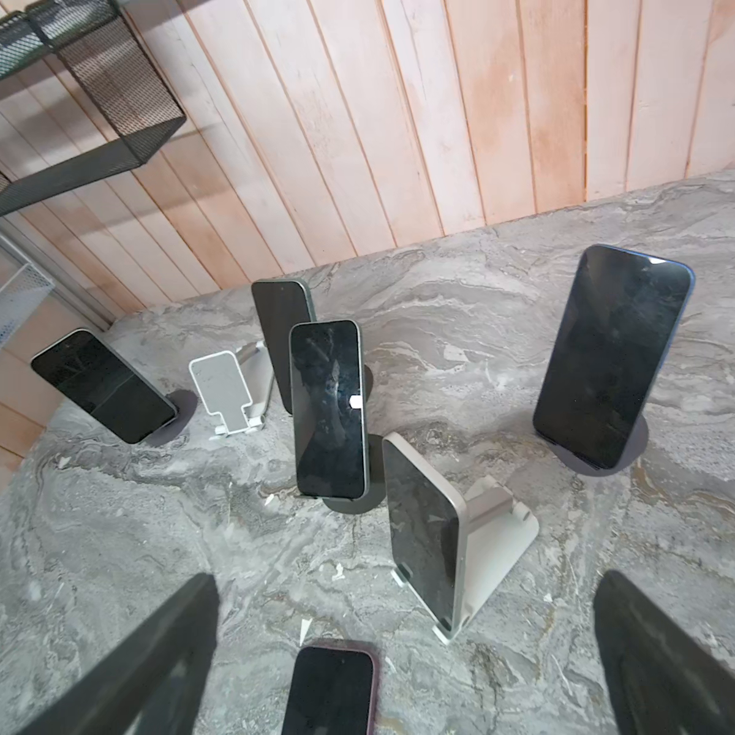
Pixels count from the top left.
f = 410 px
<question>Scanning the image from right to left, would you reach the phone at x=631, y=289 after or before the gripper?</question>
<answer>before</answer>
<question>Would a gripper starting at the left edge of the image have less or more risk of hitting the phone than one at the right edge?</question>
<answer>less</answer>
